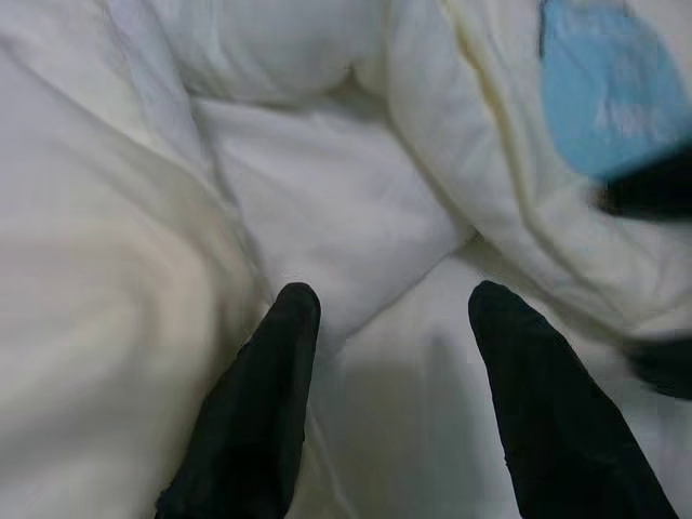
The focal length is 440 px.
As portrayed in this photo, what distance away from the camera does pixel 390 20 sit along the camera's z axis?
143mm

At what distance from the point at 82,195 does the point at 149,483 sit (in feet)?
0.231

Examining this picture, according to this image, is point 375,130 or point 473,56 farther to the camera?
point 375,130

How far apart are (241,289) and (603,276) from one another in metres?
0.142

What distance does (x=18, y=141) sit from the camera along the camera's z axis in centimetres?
11.2

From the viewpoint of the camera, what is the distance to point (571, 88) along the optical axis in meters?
0.170

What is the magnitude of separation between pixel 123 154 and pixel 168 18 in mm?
63

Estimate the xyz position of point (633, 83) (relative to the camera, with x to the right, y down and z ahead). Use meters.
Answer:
(0.116, -0.072, 0.179)

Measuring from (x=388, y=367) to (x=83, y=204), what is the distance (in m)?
0.140

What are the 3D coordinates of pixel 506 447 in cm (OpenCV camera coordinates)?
(2.9, 3.5, 8.1)

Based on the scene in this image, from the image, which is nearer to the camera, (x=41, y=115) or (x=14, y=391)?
(x=14, y=391)

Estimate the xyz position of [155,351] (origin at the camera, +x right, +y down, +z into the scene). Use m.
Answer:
(-0.037, 0.018, 0.084)

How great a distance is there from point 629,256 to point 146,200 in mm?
176

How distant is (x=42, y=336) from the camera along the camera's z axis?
0.264ft

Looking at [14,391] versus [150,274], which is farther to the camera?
[150,274]

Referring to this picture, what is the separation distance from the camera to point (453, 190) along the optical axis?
177 millimetres

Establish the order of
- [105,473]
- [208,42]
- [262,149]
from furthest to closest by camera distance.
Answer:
[262,149] → [208,42] → [105,473]

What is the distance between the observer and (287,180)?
7.22 inches

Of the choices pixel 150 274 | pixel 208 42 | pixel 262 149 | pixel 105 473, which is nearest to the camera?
pixel 105 473

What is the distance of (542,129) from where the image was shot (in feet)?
0.544

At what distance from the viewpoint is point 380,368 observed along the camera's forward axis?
200 mm

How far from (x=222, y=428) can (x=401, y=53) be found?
0.132m

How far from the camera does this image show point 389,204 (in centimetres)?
18.8
